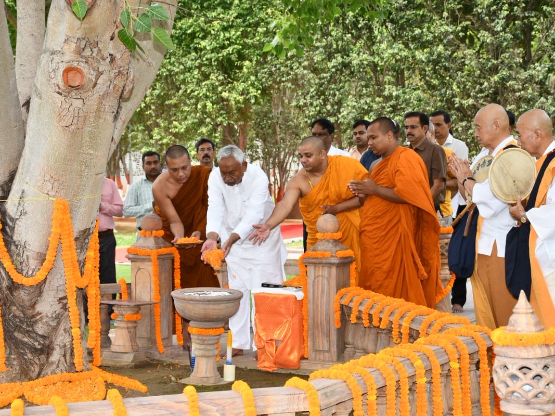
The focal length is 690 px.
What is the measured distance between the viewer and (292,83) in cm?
2185

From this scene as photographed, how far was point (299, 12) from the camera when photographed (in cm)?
765

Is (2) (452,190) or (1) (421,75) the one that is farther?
(1) (421,75)

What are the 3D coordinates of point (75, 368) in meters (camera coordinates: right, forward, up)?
(-1.26, 4.32, -1.00)

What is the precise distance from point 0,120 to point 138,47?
0.90 meters

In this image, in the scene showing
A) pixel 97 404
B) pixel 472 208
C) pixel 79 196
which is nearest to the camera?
pixel 97 404

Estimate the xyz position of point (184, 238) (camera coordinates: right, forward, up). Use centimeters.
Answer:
(-84, 625, -28)

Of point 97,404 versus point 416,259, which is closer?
point 97,404

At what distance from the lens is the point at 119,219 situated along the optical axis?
78.2ft

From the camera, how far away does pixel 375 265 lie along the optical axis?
5.64m

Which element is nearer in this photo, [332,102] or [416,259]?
[416,259]

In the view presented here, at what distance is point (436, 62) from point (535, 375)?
13.6 meters

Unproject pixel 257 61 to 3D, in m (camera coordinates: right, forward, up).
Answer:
(-0.64, 21.81, 4.66)

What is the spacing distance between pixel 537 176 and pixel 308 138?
2.33m

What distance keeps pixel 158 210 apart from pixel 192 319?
2069 mm

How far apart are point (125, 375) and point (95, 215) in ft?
6.14

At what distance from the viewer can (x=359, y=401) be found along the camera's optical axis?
2585mm

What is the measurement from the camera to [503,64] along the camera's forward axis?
48.3ft

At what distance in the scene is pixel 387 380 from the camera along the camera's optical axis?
8.85 feet

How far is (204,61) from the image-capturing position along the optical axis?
21432mm

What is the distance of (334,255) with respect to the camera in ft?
17.3

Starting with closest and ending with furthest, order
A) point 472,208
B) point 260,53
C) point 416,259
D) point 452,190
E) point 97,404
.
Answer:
point 97,404 → point 472,208 → point 416,259 → point 452,190 → point 260,53

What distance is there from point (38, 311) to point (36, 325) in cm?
9
